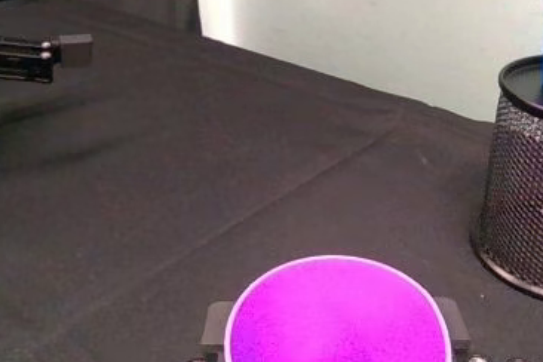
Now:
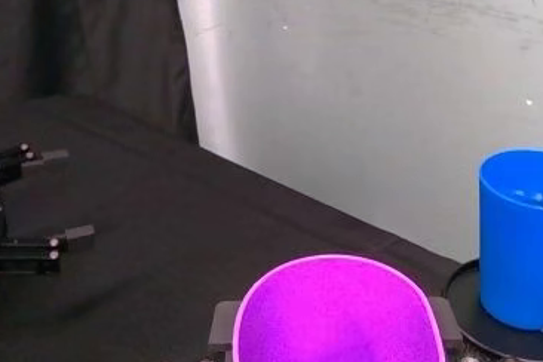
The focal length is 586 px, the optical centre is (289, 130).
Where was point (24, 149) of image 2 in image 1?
out of view
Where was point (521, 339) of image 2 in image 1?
out of view
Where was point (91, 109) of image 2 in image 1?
[93, 10]
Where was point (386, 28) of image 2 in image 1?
out of view
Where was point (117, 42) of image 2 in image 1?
out of view
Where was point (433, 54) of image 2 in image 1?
out of view
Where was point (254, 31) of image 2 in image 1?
out of view
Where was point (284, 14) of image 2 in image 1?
out of view
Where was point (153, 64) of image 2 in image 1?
out of view
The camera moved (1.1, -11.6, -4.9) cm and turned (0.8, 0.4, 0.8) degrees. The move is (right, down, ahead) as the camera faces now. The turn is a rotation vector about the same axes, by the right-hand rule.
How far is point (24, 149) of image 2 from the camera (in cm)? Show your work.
Same point in image 1: out of view, so can't triangulate
Depth ≈ 43.8 cm
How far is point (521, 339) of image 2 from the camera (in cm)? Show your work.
Same point in image 1: out of view, so can't triangulate
Depth ≈ 30.5 cm
